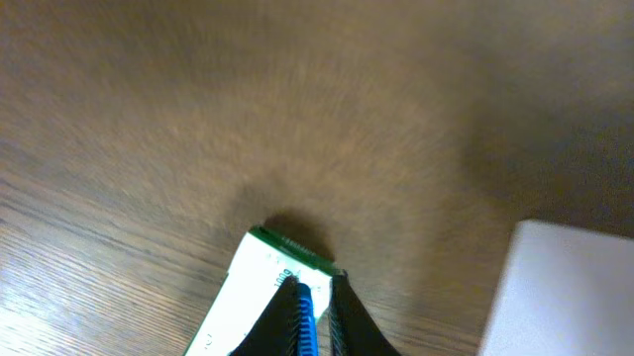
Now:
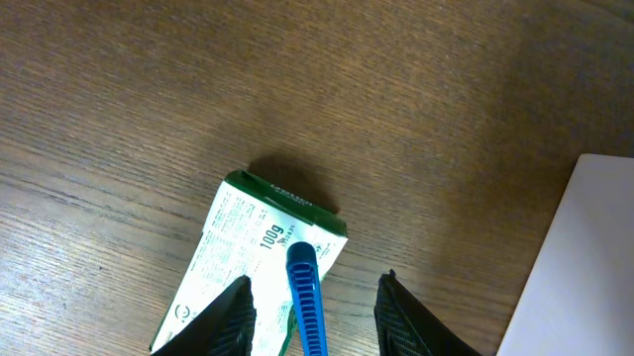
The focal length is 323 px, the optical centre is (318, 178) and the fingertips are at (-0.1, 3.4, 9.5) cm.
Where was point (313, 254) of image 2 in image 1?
[309, 292]
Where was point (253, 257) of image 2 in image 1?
[267, 295]
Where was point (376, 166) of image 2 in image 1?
[365, 225]
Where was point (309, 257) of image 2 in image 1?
[306, 294]
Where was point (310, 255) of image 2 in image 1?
[307, 292]
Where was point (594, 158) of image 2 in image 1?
[530, 225]
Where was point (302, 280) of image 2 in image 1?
[303, 313]
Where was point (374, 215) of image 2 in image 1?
[364, 264]
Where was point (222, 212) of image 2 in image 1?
[244, 257]
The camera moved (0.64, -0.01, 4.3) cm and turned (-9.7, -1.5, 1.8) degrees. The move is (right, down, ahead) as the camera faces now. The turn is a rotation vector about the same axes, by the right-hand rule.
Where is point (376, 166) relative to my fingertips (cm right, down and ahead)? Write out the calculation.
Match in image 1: (365, 225)
Lens distortion: small
Corrected for the turn = (365, 225) rotated by (9.7, 1.5, -1.8) degrees = (374, 168)
Parallax in x = 374 - 376 = -2 px, too small to triangulate
Estimated depth: about 15.1 cm
Right of the camera = (x - centre x) * depth / focal length = (376 - 318) * 15.1 / 323 = 2.7 cm
Down from the camera = (y - centre y) * depth / focal length = (166 - 178) * 15.1 / 323 = -0.6 cm
Offset = (right, down, depth) - fingertips = (2.7, -0.6, 15.1) - (-0.1, 3.4, 9.5) = (2.8, -4.0, 5.6) cm
Between the fingers? no
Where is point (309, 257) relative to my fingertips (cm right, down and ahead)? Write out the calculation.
Match in image 1: (306, 294)
Lens distortion: small
Corrected for the turn = (306, 294) rotated by (9.7, 1.5, -1.8) degrees = (317, 235)
Parallax in y = 235 - 257 = -22 px
Pixels from centre = 235 - 178 = 57 px
Depth = (focal length * move down - pixels from centre * move ahead) / parallax = (323 * (-0.01) - 57 * 4.3) / (-22) = (-3.23 - 245.1) / (-22) = -248.33 / (-22) = 11.3 cm
Right of the camera = (x - centre x) * depth / focal length = (309 - 318) * 11.3 / 323 = -0.3 cm
Down from the camera = (y - centre y) * depth / focal length = (257 - 178) * 11.3 / 323 = 2.8 cm
Offset = (right, down, depth) - fingertips = (-0.3, 2.8, 11.3) - (-0.1, 3.4, 9.5) = (-0.2, -0.6, 1.8) cm
Between the fingers? no
